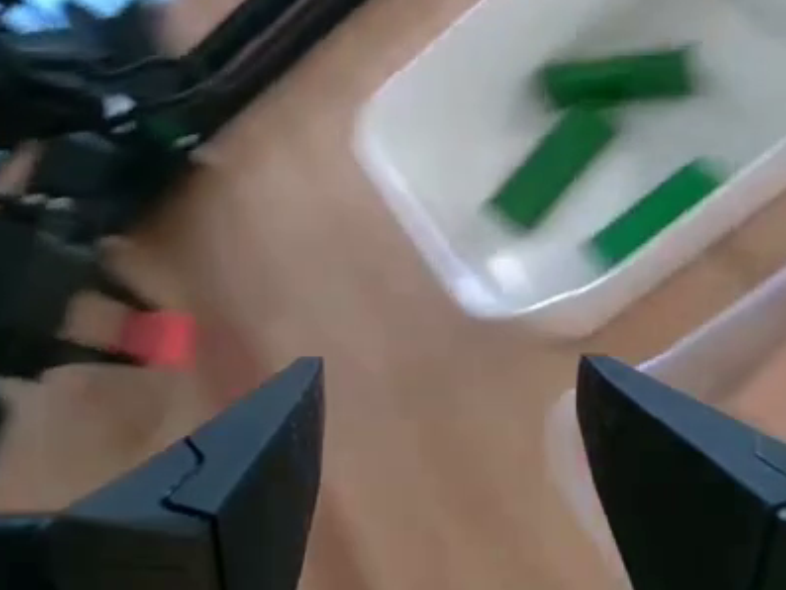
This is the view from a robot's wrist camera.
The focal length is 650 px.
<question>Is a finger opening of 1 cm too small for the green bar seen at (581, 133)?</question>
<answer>yes</answer>
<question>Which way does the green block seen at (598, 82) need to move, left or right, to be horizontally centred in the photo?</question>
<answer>left</answer>
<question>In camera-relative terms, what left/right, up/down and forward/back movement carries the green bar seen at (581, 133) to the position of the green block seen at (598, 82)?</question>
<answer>right: 0.9 cm, up: 2.6 cm, back: 0.0 cm</answer>
